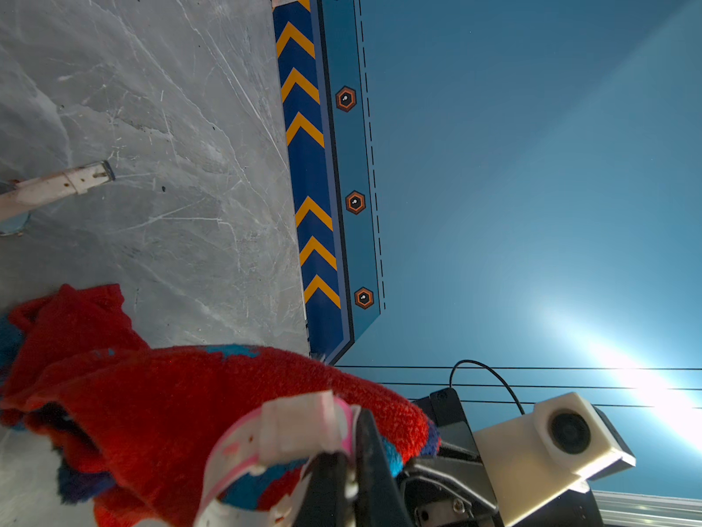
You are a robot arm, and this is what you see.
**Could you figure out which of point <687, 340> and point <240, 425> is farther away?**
Point <687, 340>.

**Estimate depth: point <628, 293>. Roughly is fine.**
54 centimeters.

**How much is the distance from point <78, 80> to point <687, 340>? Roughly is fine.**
90 centimeters.

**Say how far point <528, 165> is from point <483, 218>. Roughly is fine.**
12 centimeters.

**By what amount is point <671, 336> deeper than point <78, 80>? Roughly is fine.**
32 centimeters.

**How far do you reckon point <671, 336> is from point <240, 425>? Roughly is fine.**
77 centimeters.

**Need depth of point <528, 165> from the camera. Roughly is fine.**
55 centimeters.

